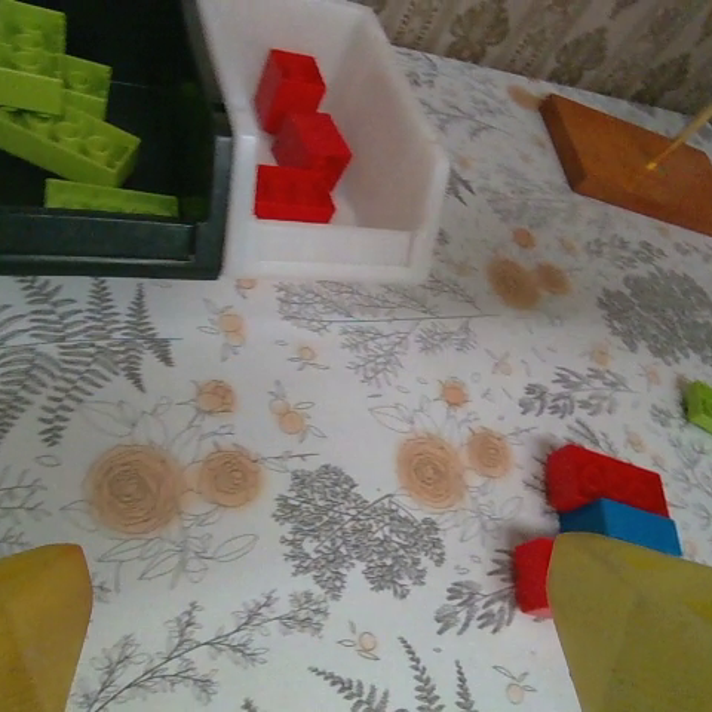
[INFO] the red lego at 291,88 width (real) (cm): 3.9
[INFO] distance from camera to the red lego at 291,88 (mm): 357
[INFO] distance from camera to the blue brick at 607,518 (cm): 28.3
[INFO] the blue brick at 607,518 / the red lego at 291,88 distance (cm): 30.2
